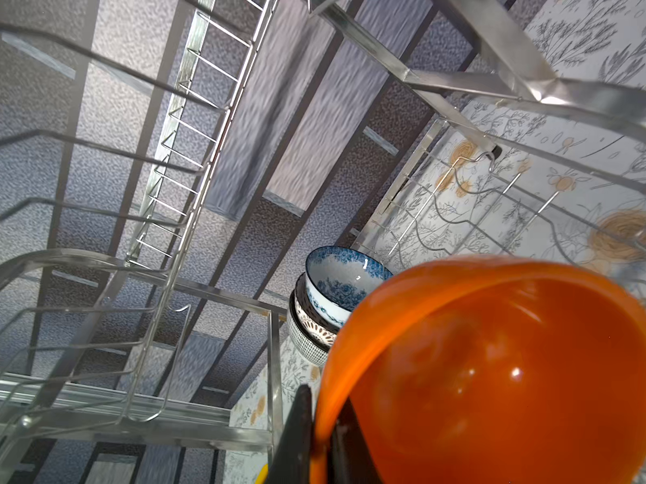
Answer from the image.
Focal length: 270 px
The distance of the surface at (210, 394) from the surface at (514, 80) is about 84.5 cm.
The Euclidean distance from the surface at (570, 40) to the surface at (365, 159) measures 26.7 cm.
The range from the camera to the surface at (570, 40) is 30.2 cm.
Judging by eye, the surface at (210, 394) is 72.3 cm from the camera.
